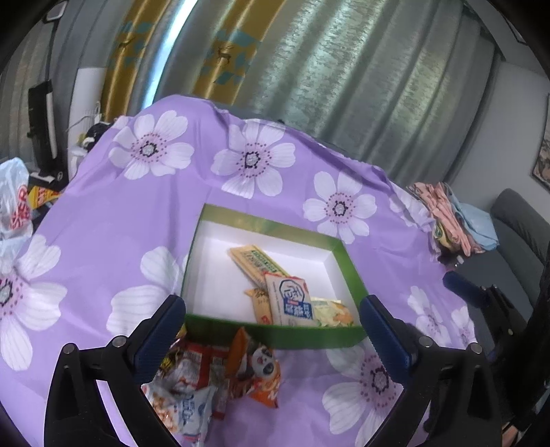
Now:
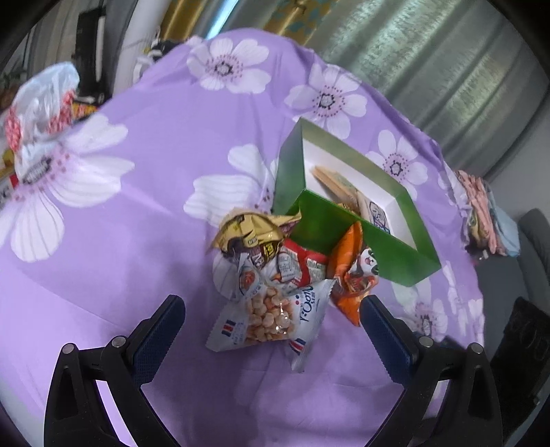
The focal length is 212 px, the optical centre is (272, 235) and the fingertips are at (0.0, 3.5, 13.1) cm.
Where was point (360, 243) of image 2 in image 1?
[246, 348]
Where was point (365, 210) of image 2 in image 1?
[273, 296]
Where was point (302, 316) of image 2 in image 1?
[185, 419]
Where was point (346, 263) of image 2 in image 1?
[235, 367]
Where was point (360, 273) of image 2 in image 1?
[251, 374]
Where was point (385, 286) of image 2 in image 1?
[316, 356]
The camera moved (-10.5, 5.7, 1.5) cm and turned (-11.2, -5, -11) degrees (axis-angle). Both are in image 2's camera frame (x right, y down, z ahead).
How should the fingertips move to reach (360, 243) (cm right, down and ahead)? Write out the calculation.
Match in image 1: (246, 348)
Lens distortion: too large to triangulate
Depth by eye ≈ 18.1 cm
Right of the camera ≈ 7.9 cm
Down from the camera ≈ 0.8 cm
From the fingertips = (right, down, depth) - fingertips = (7.9, 0.8, 18.1) - (0.0, 3.5, 13.1) = (7.9, -2.7, 5.0) cm
Between the fingers? no
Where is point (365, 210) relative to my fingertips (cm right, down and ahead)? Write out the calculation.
Match in image 1: (273, 296)
Lens distortion: too large to triangulate
Depth by eye ≈ 25.3 cm
Right of the camera ≈ 11.9 cm
Down from the camera ≈ -3.1 cm
From the fingertips = (right, down, depth) - fingertips = (11.9, -3.1, 25.3) - (0.0, 3.5, 13.1) = (11.9, -6.6, 12.2) cm
Between the fingers? no
